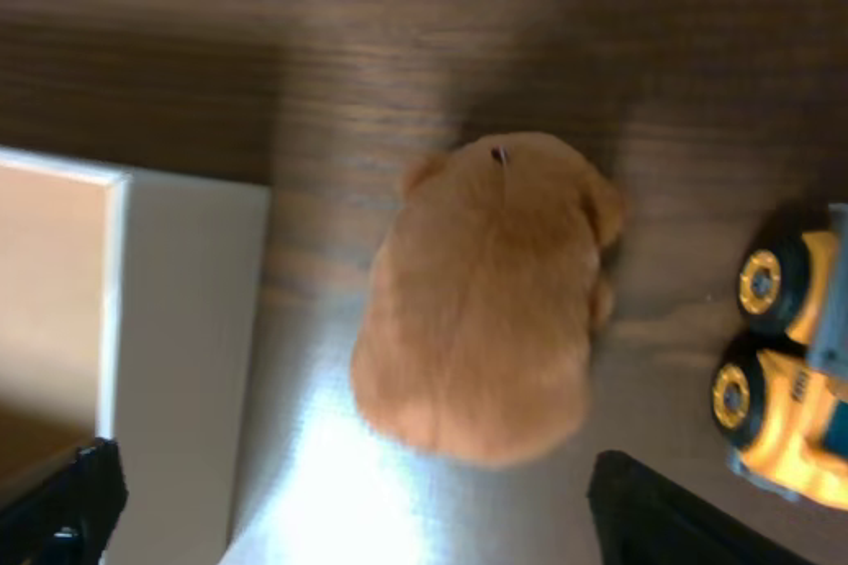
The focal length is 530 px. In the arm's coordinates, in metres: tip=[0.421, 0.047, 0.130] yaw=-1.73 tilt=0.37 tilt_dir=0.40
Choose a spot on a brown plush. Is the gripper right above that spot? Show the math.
Brown plush: pixel (490, 303)
Spot straight below the gripper: (396, 384)
Offset right in the image ≈ 0.025 m
Offset up in the image ≈ 0.026 m
Image right, in the arm's axes = (cos(yaw), sin(yaw)) = (cos(-1.73), sin(-1.73)) = (-0.159, -0.987)
Image up, in the arm's axes = (-sin(yaw), cos(yaw)) = (0.987, -0.159)
Move = offset right × image right + offset up × image up = 0.025 × (-0.159, -0.987) + 0.026 × (0.987, -0.159) = (0.022, -0.029) m
Goal = tip + move = (0.421, 0.047) + (0.022, -0.029) = (0.443, 0.018) m
Distance to move = √(0.022² + (-0.029)²) = 0.036 m
Lined up (within 0.02 m)? 0.036 ≥ 0.02, so no
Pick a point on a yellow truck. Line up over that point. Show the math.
Yellow truck: pixel (794, 406)
Spot straight below the gripper: (396, 384)
Offset right in the image ≈ 0.120 m
Offset up in the image ≈ -0.007 m
Image right, in the arm's axes = (cos(yaw), sin(yaw)) = (cos(-1.73), sin(-1.73)) = (-0.159, -0.987)
Image up, in the arm's axes = (-sin(yaw), cos(yaw)) = (0.987, -0.159)
Move = offset right × image right + offset up × image up = 0.120 × (-0.159, -0.987) + (-0.007) × (0.987, -0.159) = (-0.026, -0.117) m
Goal = tip + move = (0.421, 0.047) + (-0.026, -0.117) = (0.395, -0.070) m
Distance to move = √((-0.026)² + (-0.117)²) = 0.120 m
Lined up before moving (within 0.02 m)? 0.120 ≥ 0.02, so no
